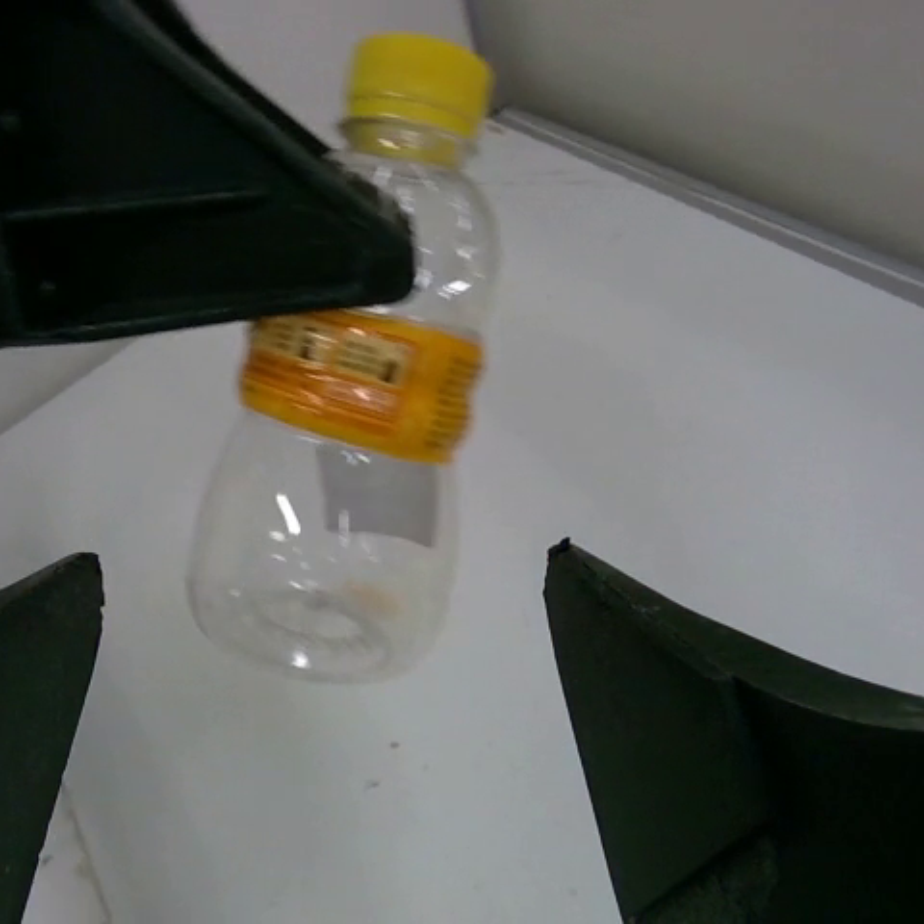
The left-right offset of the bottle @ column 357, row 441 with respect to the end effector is 0.007 m to the right.
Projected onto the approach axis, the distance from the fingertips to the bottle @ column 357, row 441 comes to 0.033 m.
